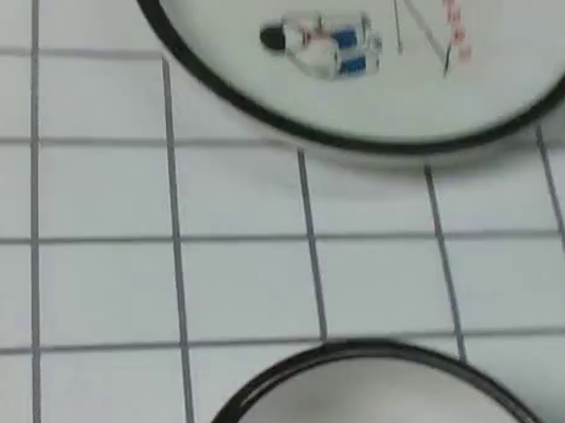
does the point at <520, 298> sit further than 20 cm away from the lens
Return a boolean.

true

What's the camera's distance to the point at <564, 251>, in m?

around 0.401 m

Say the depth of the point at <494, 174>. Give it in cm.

around 41.3 cm

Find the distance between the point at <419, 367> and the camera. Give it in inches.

around 12.3 in

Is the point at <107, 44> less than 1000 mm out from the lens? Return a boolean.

true

